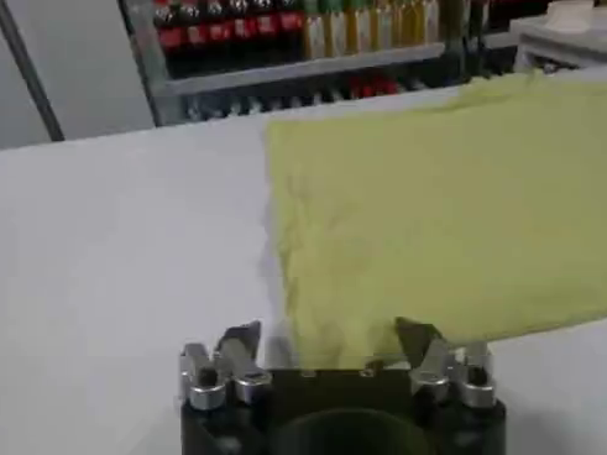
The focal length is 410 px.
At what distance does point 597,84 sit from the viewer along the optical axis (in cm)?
53.9

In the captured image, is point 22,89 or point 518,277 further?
point 22,89

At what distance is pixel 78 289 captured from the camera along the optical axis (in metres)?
0.321

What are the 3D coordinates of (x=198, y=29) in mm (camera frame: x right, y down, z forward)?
(-304, -575, 1175)

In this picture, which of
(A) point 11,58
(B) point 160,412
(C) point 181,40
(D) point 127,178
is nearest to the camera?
(B) point 160,412

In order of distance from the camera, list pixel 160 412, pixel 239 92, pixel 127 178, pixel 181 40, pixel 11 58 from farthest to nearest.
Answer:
pixel 11 58
pixel 239 92
pixel 181 40
pixel 127 178
pixel 160 412

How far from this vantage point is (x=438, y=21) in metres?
1.240

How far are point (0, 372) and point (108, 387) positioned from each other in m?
0.081

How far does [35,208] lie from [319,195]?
323 millimetres

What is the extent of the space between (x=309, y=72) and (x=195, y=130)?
0.739 m

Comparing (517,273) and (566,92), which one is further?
(566,92)

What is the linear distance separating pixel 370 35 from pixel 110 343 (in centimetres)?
121.4

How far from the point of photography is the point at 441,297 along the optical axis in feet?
0.807

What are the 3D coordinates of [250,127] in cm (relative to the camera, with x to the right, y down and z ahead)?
(-7.6, -14.2, 58.3)

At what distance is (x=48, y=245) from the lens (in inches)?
14.95

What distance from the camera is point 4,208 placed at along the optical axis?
456mm

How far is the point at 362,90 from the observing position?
133.0 centimetres

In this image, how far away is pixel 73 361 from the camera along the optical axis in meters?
0.261

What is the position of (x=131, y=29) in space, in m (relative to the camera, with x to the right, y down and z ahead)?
(-0.457, -0.528, 1.075)

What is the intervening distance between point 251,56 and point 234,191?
956 mm

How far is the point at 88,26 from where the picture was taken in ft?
5.445

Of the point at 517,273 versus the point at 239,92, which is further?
the point at 239,92

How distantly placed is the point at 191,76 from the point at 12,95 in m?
1.078
